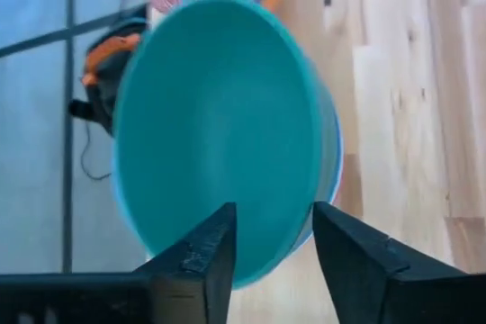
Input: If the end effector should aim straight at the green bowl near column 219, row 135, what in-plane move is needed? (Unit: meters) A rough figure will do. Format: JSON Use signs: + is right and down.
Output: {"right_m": -0.03, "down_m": -0.01}
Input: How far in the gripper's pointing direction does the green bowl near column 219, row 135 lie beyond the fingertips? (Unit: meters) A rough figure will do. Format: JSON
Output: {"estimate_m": 0.10}
